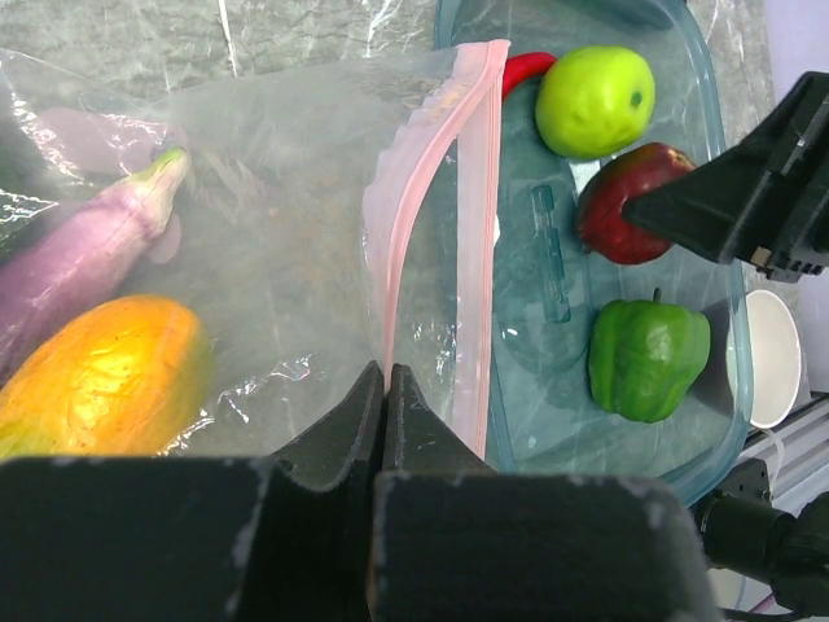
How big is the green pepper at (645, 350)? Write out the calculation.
Physical size ~ 9.3 cm
Endpoints: (610, 411), (672, 305)
Apparent size = sqrt((672 - 610)**2 + (411 - 305)**2) = 123 px
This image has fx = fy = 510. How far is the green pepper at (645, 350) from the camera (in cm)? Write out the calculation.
Depth = focal length * physical size / apparent size = 510 * 9.3 / 123 = 38.6 cm
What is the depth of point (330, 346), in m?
0.306
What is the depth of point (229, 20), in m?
0.284
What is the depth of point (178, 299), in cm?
26.6
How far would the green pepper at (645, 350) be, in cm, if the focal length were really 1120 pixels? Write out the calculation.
Depth = focal length * physical size / apparent size = 1120 * 9.3 / 123 = 84.7 cm
